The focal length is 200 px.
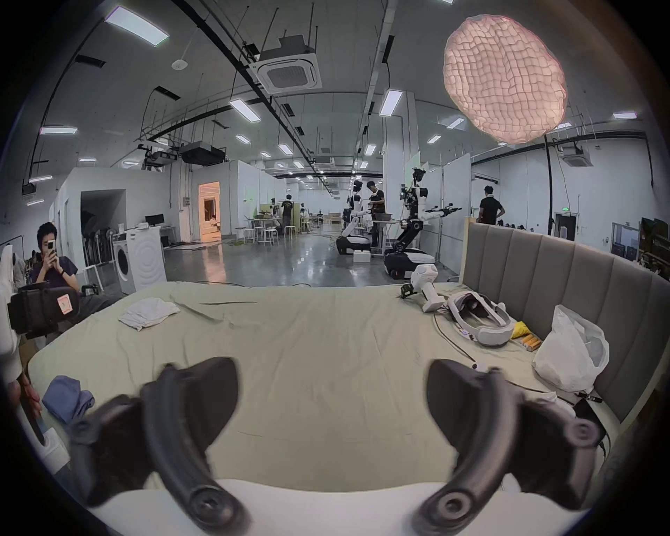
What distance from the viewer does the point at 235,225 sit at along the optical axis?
6.245m

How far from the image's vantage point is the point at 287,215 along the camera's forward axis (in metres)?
6.303

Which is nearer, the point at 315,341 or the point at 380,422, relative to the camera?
the point at 380,422

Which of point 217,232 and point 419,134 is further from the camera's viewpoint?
point 217,232

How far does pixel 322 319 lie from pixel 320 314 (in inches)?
1.44

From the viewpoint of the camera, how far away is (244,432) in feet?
0.817

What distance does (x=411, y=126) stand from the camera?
15.522 feet

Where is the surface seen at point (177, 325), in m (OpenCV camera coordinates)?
(-0.571, 0.206, 0.553)

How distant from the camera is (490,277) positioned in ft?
2.386

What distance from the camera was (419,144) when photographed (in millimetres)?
5503

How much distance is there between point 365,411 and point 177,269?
160.54 inches

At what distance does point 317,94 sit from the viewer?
449.6 centimetres

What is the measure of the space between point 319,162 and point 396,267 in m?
5.970

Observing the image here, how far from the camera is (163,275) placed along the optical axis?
2042 mm

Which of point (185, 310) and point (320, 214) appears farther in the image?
point (320, 214)

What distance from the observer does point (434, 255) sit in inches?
131.60

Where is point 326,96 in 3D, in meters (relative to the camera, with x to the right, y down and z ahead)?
(-0.258, -5.291, 4.609)

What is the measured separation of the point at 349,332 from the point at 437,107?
7.346 meters

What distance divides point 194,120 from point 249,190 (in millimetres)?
3308

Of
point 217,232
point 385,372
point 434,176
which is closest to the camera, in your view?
point 385,372

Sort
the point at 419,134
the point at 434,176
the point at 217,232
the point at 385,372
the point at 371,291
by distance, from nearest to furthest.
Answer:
the point at 385,372 < the point at 371,291 < the point at 434,176 < the point at 419,134 < the point at 217,232

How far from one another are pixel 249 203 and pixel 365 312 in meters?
7.055

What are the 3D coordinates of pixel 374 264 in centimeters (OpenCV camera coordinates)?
(66.5, -6.8, 326.5)
